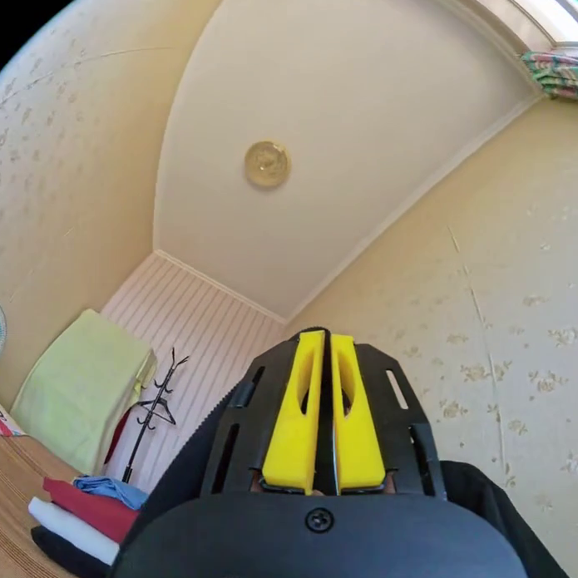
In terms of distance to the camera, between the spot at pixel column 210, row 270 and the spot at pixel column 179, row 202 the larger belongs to the spot at pixel column 210, row 270.
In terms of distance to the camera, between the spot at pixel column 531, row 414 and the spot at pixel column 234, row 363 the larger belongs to the spot at pixel column 234, row 363.
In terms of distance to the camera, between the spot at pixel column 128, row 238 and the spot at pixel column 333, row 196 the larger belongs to the spot at pixel column 128, row 238.
